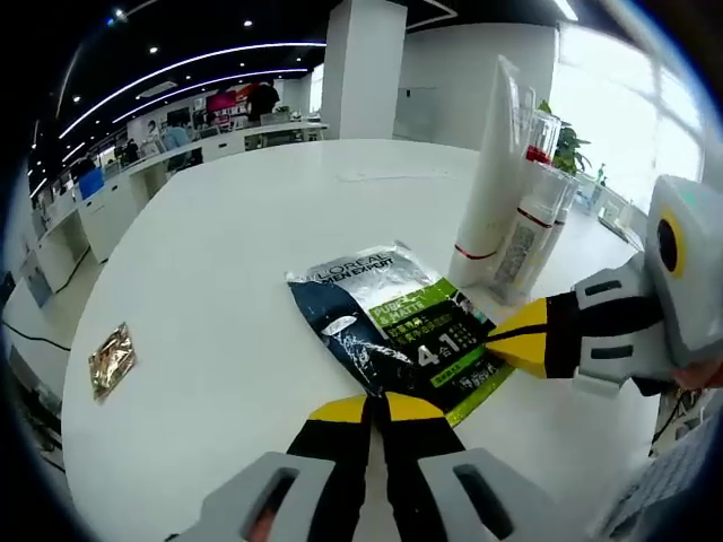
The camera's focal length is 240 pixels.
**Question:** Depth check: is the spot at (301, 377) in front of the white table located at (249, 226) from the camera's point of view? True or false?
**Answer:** true

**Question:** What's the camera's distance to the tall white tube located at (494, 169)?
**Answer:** 13.5 cm

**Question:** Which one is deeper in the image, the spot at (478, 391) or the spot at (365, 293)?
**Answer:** the spot at (365, 293)

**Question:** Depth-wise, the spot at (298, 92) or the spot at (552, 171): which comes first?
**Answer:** the spot at (552, 171)

